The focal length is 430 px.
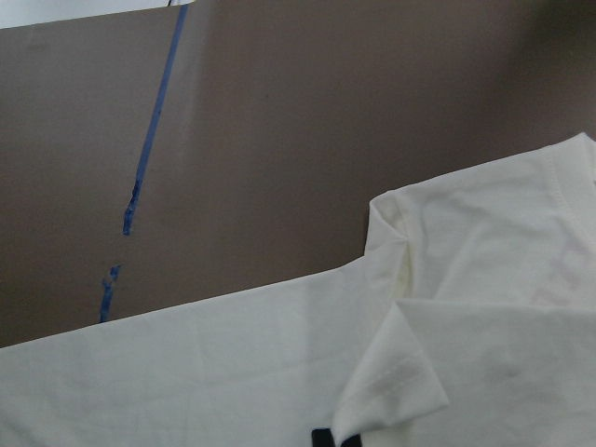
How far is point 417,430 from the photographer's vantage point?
248 millimetres

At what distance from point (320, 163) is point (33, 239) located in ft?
1.020

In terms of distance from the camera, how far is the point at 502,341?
26.4 centimetres

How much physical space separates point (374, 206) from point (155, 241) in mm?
198

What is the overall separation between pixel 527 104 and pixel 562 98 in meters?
0.022

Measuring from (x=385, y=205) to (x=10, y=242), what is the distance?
1.280 ft

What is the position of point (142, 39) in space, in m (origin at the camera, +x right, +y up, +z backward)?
(-0.171, 0.199, -0.469)

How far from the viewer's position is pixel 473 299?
11.24 inches

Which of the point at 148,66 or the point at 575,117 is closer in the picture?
the point at 575,117

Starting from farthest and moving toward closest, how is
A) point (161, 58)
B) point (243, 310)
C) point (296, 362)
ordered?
point (161, 58) → point (243, 310) → point (296, 362)

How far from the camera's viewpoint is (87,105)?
47.0 centimetres

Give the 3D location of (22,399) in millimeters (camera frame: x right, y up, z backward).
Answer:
(-250, -161, -387)

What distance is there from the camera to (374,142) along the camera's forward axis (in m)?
0.342

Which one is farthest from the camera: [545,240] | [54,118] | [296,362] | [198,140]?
[54,118]

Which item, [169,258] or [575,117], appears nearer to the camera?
[575,117]

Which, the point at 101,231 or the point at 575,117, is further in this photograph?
the point at 101,231

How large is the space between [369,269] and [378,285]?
0.044 ft

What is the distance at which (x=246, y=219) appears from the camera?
0.362 meters

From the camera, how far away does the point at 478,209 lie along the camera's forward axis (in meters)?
0.301

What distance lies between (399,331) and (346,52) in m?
0.245

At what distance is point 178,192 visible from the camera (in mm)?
394

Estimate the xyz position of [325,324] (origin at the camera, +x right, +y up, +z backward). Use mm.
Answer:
(19, -75, -315)

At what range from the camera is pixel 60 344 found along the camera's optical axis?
0.391 metres
